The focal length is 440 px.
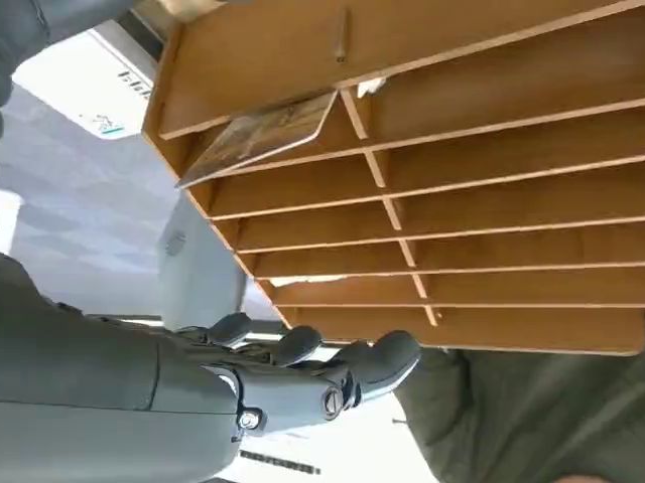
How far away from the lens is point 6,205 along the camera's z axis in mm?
2435

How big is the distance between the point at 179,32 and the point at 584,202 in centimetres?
20.5

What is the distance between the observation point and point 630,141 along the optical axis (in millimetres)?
155

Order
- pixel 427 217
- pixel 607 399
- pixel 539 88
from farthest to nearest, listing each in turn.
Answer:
pixel 607 399
pixel 427 217
pixel 539 88

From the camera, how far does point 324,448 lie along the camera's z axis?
15.595ft

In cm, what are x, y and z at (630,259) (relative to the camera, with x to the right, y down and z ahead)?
(12.7, 0.7, 19.0)

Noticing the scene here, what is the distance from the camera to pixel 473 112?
16.0 centimetres

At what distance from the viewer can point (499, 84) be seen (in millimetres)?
159

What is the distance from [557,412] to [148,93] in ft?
2.46

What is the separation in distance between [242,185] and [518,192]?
0.13 m

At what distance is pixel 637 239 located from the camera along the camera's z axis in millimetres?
192

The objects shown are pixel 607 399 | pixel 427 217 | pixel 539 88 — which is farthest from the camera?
pixel 607 399

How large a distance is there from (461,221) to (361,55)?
86 millimetres

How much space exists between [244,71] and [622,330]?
0.22 meters

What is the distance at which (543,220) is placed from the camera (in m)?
0.18

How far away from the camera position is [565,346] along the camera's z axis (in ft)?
0.77

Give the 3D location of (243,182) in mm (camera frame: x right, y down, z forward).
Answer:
(-43, -32, 233)

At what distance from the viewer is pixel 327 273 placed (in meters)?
0.26

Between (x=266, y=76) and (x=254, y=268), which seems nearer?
(x=266, y=76)

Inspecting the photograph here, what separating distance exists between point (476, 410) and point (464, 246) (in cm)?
62.8

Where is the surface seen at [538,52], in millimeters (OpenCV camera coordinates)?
(74, -65, 157)

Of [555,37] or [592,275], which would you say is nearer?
[555,37]

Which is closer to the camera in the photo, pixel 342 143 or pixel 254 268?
pixel 342 143
